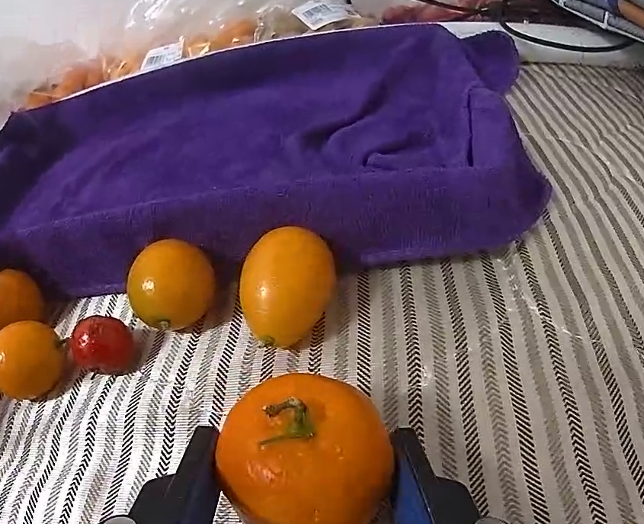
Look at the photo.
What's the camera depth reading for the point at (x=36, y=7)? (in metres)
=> 0.443 meters
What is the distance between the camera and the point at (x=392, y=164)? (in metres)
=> 0.211 meters
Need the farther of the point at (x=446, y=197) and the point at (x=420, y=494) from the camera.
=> the point at (x=446, y=197)
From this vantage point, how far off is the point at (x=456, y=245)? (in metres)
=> 0.164 meters
